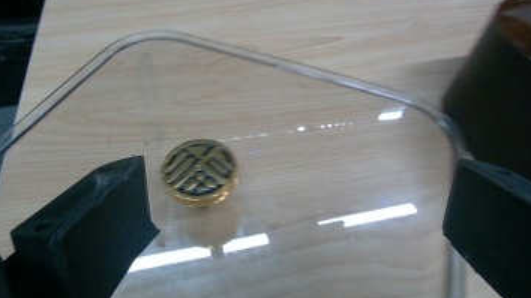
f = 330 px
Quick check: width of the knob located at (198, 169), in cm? Something like 3.2 cm.
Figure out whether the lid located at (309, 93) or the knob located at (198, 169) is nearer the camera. The knob is nearer.
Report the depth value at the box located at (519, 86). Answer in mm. 159 mm from the camera.
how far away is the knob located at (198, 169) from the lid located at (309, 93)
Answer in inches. The distance is about 4.4 in.
